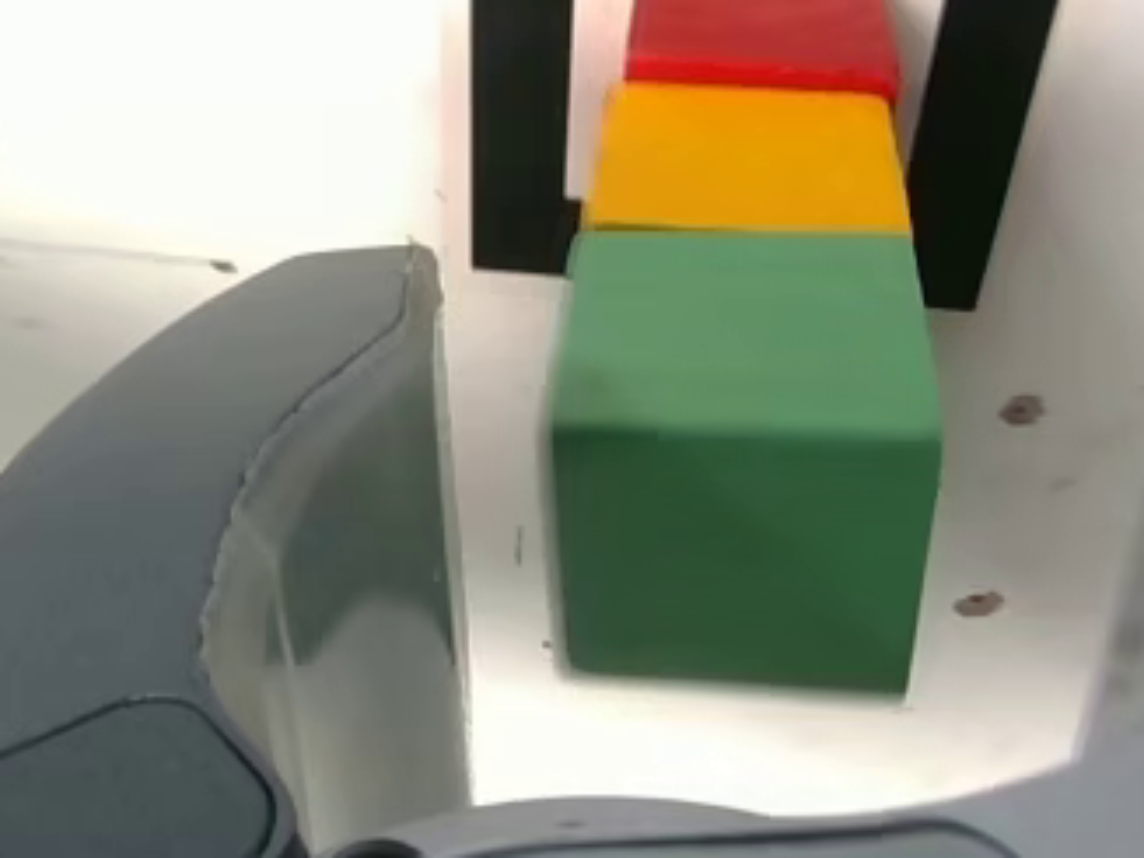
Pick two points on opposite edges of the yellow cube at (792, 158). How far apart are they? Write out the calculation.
Physical size: about 3.8 cm
Endpoints: (600, 156), (897, 160)
Size in the image = sqrt((897 - 600)^2 + (160 - 156)^2) = 297 px
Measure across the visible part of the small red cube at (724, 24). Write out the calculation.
Physical size: about 3.9 cm
Endpoints: (629, 17), (891, 37)
Size in the image = sqrt((891 - 629)^2 + (37 - 17)^2) = 263 px
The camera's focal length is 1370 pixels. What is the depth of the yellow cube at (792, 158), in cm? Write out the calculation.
Depth = focal length * physical size / size in the image = 1370 * 3.8 / 297 = 17.5 cm
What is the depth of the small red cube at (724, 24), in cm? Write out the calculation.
Depth = focal length * physical size / size in the image = 1370 * 3.9 / 263 = 20.3 cm
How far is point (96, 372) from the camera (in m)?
0.312
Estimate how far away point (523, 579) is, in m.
0.328
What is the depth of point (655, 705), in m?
0.346
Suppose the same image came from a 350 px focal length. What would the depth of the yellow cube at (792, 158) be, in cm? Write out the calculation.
Depth = focal length * physical size / size in the image = 350 * 3.8 / 297 = 4.5 cm
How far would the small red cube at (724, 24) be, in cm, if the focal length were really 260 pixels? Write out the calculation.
Depth = focal length * physical size / size in the image = 260 * 3.9 / 263 = 3.9 cm
